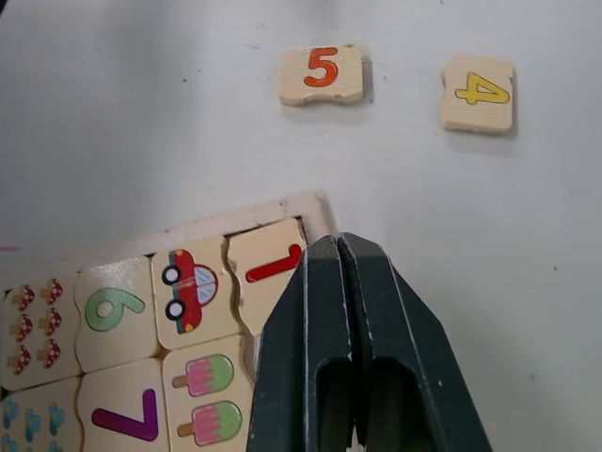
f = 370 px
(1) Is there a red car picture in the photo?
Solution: Yes, one of the wooden pieces has a red car on it.
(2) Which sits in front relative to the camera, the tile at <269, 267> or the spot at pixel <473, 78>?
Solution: the tile at <269, 267>
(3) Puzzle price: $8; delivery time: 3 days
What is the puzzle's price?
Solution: The puzzle's price is $8.
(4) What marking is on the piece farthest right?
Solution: A yellow number 4
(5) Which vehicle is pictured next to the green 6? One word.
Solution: Car
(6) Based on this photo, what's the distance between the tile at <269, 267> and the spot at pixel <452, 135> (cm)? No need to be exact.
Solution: 9 cm
